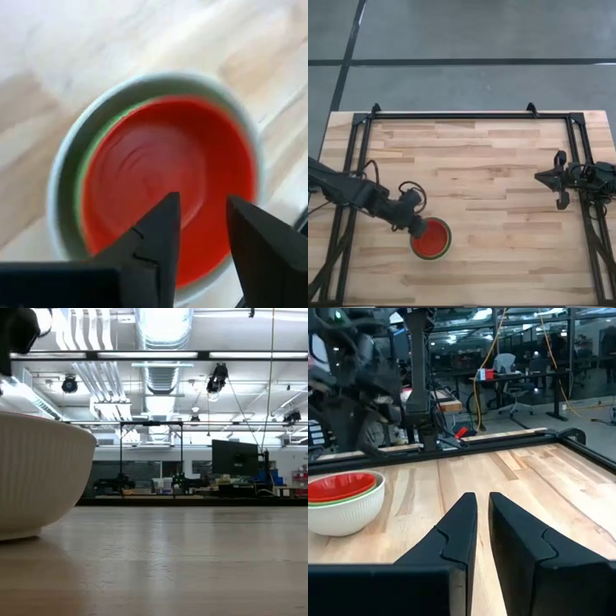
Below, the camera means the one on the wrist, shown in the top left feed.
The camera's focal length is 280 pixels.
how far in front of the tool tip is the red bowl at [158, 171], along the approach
I'd say 10 cm.

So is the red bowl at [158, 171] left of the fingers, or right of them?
From what I can see, left.

